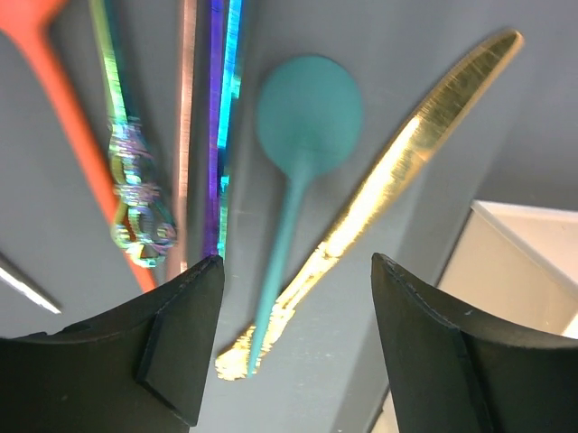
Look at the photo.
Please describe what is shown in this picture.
Two black gripper fingers are positioned above a grey surface on which several colourful utensils and thin sticks are laid out, with part of a pale box at the right.
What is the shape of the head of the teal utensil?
Round and flat-looking
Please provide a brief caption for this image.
Colourful utensils beneath a robotic gripper
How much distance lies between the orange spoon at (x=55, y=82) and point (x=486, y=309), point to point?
My estimate is 19.5 centimetres.
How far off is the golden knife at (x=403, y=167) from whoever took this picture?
The camera is 15.8 centimetres from the golden knife at (x=403, y=167).
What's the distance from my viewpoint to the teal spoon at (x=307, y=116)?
The depth is 13.3 centimetres.
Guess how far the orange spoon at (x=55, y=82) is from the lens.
Looks like 11.9 centimetres.
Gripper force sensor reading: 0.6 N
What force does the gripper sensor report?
The gripper sensor reports a force of 0.6 N.
